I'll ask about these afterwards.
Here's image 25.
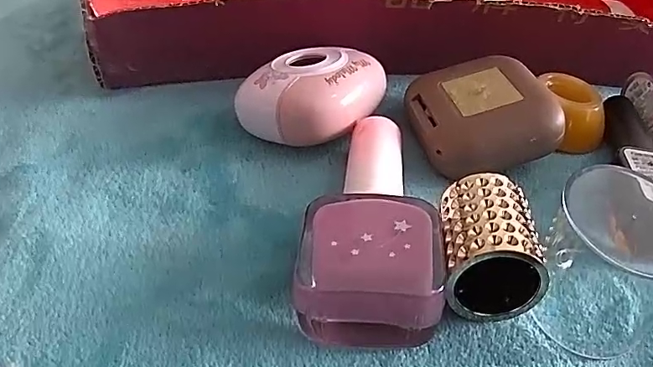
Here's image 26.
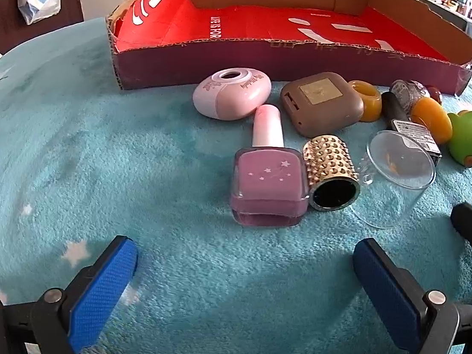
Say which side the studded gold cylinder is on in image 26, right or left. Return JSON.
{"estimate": "right"}
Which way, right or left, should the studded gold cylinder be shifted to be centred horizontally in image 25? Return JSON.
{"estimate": "left"}
